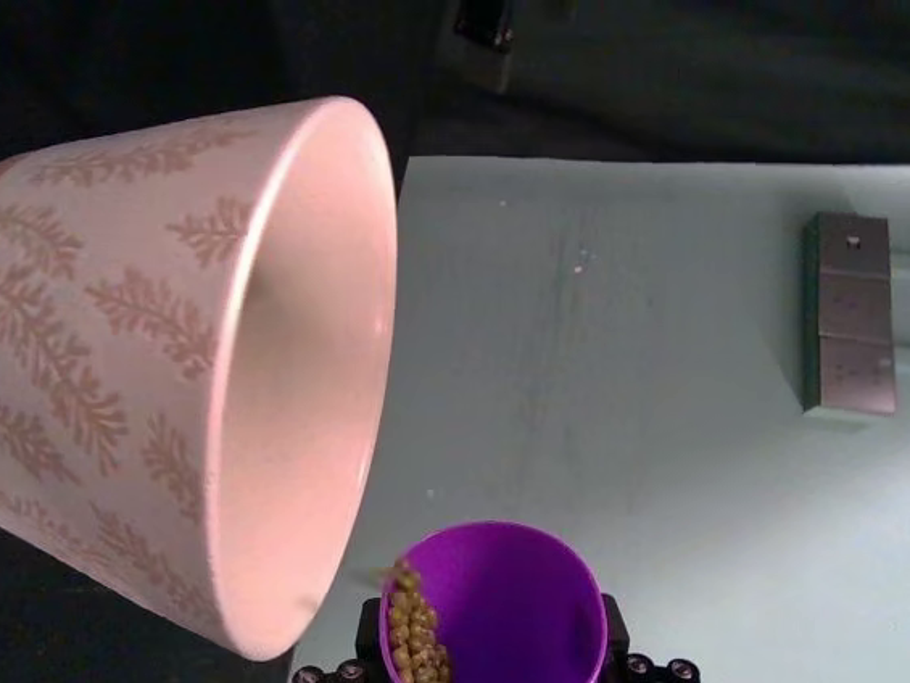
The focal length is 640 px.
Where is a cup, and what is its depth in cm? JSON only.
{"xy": [161, 313], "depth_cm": 9.8}
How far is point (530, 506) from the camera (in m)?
0.743
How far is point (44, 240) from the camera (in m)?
0.110
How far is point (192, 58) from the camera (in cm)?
20.7
